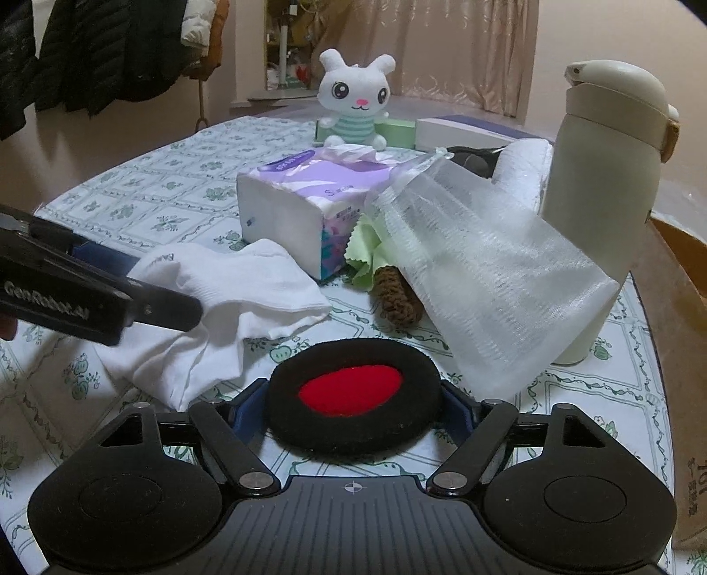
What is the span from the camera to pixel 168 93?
44.24 inches

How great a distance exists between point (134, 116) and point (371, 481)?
1637 millimetres

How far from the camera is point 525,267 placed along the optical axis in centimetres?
15.2

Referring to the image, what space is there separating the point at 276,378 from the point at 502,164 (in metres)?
0.23

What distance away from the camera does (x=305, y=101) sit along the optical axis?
53.77 inches

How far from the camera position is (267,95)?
146.7 centimetres

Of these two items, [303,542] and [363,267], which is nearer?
[303,542]

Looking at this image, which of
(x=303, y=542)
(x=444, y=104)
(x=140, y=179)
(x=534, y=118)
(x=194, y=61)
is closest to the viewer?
(x=303, y=542)

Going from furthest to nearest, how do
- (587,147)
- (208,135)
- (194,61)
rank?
(194,61) > (208,135) > (587,147)

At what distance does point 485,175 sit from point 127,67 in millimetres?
1040

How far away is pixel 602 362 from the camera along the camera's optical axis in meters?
0.18

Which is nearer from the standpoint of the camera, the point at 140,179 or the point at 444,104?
the point at 140,179

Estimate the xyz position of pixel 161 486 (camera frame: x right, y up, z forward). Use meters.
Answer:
(-0.040, -0.038, 0.052)

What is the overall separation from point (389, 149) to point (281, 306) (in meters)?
0.48

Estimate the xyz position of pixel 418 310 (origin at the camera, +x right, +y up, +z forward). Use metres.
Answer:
(0.039, -0.003, 0.196)

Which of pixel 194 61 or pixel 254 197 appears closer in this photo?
pixel 254 197

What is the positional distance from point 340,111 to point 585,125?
1.471 feet

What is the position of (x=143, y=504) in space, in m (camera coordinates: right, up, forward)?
(-0.041, -0.039, 0.046)

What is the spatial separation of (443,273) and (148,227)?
30.1 cm

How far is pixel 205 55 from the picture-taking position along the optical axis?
877 millimetres

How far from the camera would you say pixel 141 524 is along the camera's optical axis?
0.133 ft

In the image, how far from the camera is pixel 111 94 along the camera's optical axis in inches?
26.33

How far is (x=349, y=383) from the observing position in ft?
0.49
